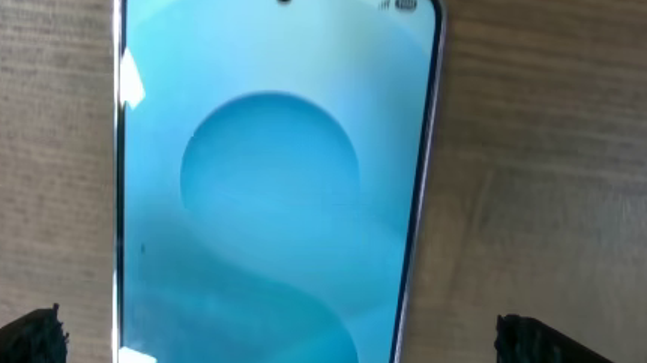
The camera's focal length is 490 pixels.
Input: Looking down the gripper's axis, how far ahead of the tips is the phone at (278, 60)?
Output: ~0.036 m
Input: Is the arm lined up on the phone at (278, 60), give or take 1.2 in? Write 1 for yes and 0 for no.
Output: 0
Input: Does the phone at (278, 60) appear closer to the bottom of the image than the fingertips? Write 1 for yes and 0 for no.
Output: 0
